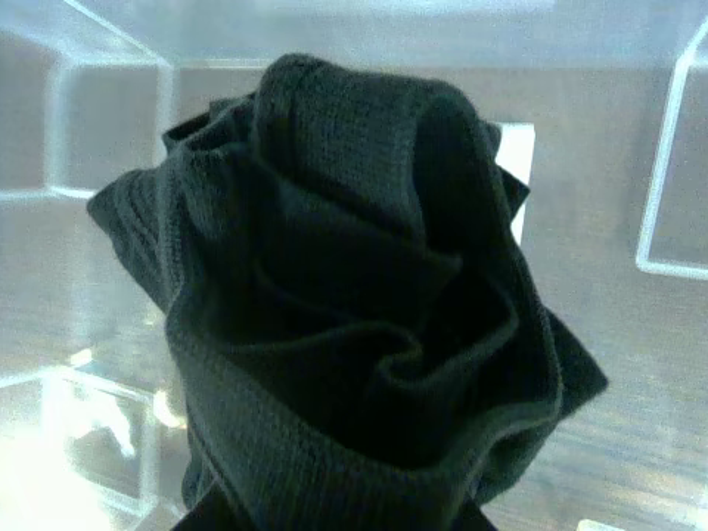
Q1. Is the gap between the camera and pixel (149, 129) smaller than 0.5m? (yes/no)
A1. yes

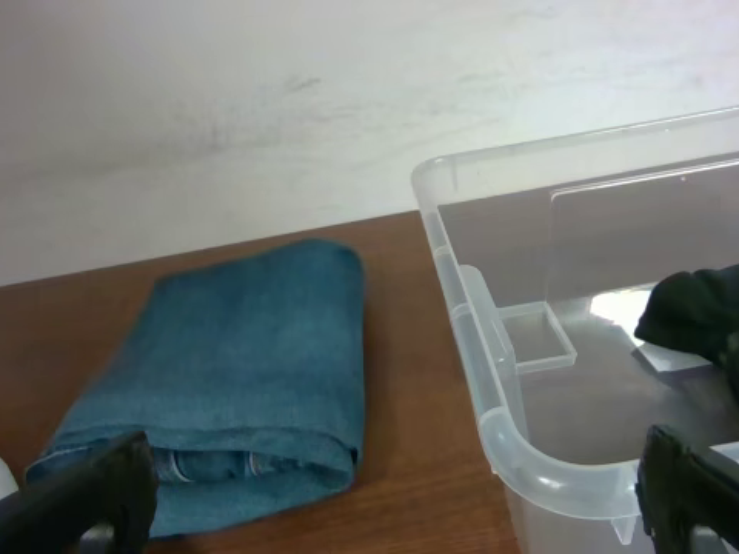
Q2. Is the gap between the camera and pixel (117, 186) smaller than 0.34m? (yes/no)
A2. no

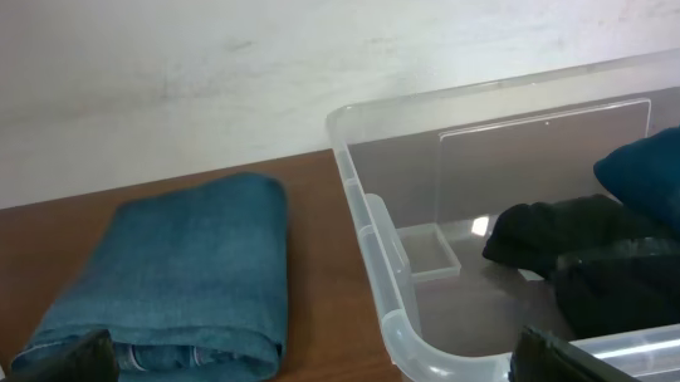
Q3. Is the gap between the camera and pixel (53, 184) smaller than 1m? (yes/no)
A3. yes

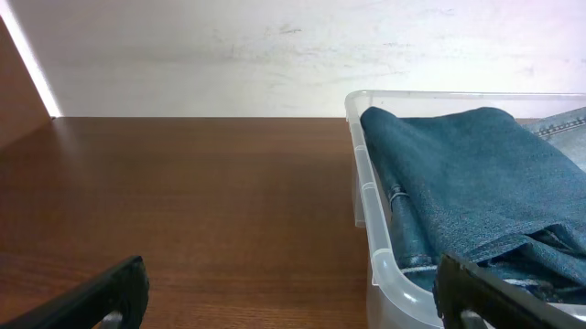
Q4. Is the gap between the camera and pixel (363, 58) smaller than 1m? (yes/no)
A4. yes

